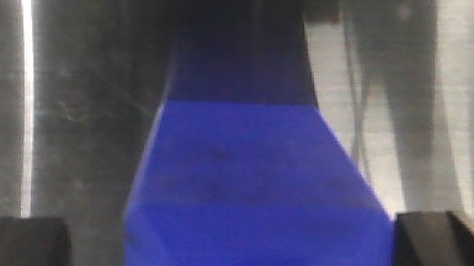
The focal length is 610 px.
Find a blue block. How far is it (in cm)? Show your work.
Pixel: (260, 235)
Endpoints: (125, 252), (389, 255)
Size in pixels = sqrt((389 - 125)^2 + (255 - 252)^2) = 264 px
Real size ≈ 4.3 cm
Depth = focal length * real size / size in pixels = 610 * 4.3 / 264 = 9.9 cm
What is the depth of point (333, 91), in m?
0.162
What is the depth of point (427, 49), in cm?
16.0
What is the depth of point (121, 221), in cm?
17.3
